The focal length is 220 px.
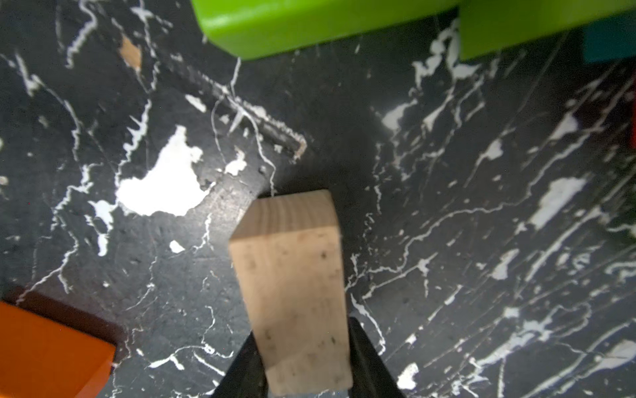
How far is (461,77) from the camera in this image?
70 millimetres

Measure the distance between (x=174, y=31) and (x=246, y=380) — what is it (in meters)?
0.099

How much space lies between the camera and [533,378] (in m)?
0.114

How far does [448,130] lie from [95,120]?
0.123 meters

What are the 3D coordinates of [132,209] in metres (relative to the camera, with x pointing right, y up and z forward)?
(-0.071, -0.003, 0.090)

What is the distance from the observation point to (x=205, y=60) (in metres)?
0.071

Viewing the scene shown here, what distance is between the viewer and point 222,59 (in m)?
0.071

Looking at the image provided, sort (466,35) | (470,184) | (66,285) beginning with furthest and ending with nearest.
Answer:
(66,285) > (470,184) > (466,35)

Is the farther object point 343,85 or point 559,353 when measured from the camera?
point 559,353

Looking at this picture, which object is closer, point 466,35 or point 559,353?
point 466,35

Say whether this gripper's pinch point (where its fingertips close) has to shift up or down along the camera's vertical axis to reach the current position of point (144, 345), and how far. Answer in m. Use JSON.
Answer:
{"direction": "down", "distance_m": 0.019}

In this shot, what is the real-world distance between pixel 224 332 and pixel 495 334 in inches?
5.13

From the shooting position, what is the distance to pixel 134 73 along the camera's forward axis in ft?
0.240

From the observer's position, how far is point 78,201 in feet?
0.294

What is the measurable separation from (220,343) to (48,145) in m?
0.106

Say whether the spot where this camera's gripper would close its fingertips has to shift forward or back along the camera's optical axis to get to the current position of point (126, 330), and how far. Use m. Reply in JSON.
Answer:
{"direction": "forward", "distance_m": 0.018}

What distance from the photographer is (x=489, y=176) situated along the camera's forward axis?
0.263ft

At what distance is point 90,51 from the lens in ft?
0.234

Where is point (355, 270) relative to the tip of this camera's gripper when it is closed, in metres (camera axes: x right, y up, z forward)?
(0.014, 0.023, 0.001)

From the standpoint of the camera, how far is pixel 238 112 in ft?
0.250

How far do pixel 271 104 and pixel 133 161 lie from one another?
0.056 meters

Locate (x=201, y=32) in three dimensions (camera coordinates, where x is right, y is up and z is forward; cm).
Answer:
(-3.4, 4.9, 6.9)

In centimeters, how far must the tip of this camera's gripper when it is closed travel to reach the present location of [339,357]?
2.4

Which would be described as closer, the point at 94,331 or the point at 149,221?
the point at 149,221

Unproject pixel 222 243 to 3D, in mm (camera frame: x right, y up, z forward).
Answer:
(-37, -17, 94)

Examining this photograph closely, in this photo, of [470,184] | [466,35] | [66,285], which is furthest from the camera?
[66,285]

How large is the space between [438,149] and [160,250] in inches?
4.59
